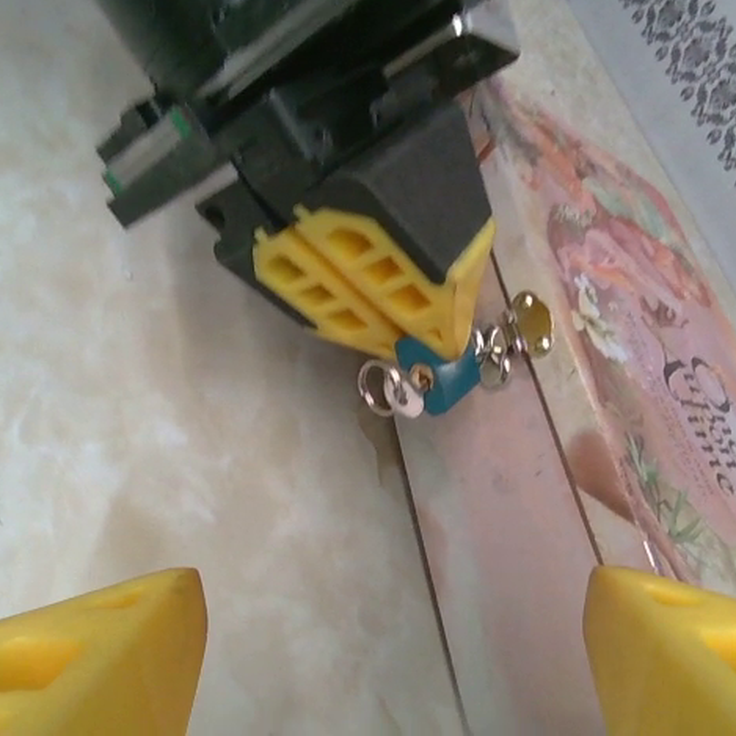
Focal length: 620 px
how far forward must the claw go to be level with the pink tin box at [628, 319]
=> 0.155m
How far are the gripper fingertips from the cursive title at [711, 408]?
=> 0.212m
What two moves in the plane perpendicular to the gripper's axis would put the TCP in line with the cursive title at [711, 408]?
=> 0.134m to the right, 0.056m down
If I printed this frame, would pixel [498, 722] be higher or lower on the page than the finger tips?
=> lower
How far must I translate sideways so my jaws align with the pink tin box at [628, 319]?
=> 0.092m to the right
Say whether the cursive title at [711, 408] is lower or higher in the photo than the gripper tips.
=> higher
